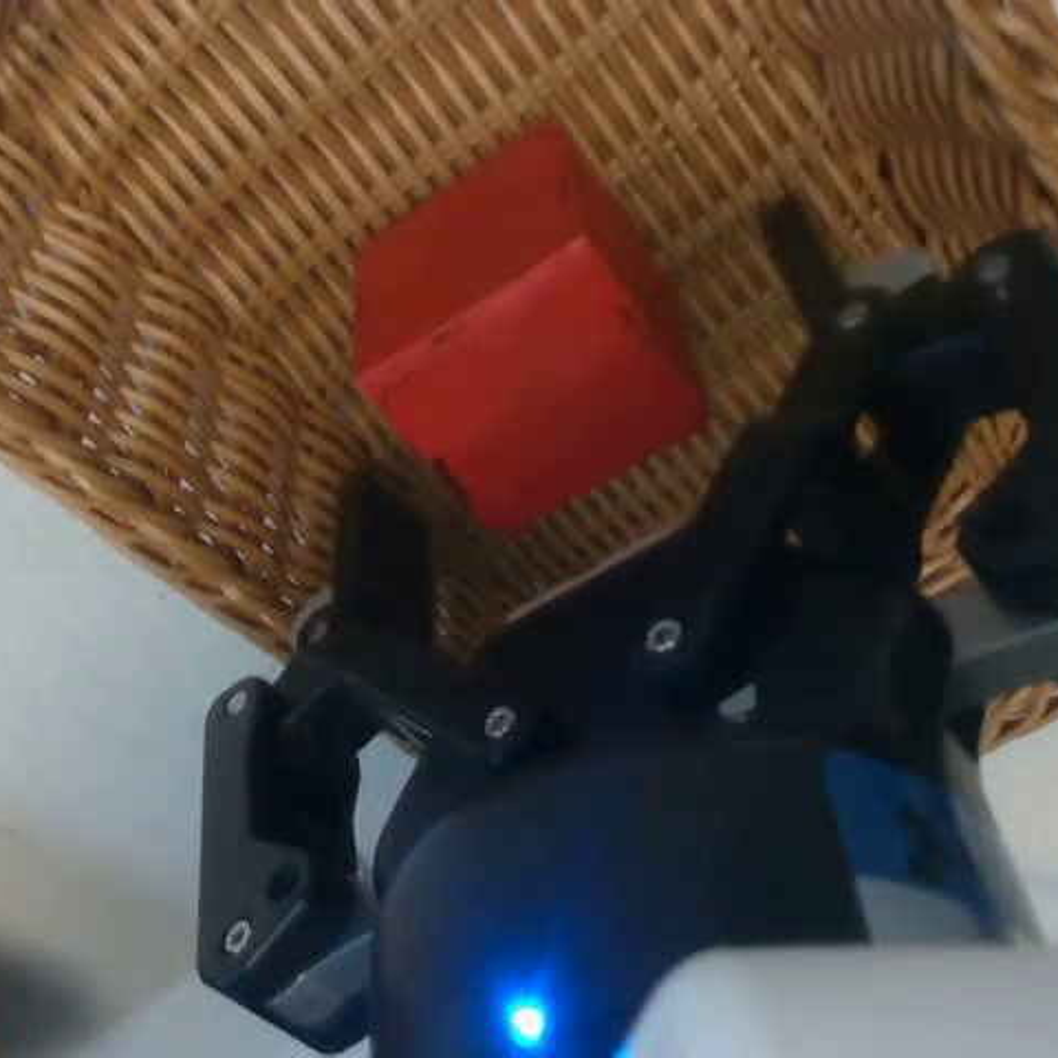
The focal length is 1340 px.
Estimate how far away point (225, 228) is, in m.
0.28
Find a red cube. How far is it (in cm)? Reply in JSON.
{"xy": [523, 349], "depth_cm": 23.1}
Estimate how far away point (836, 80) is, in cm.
26.2
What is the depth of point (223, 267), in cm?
28.0
